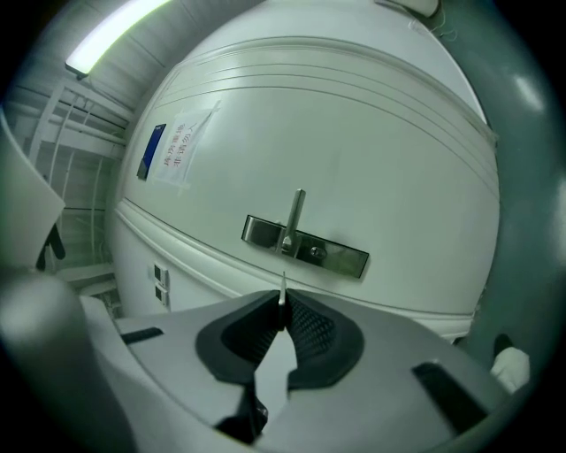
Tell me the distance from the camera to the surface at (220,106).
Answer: 36.0 centimetres
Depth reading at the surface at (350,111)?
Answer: 29.4 centimetres
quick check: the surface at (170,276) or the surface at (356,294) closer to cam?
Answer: The surface at (356,294)
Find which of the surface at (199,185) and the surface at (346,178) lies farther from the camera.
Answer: The surface at (199,185)
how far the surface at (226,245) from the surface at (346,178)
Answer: 36.7 centimetres
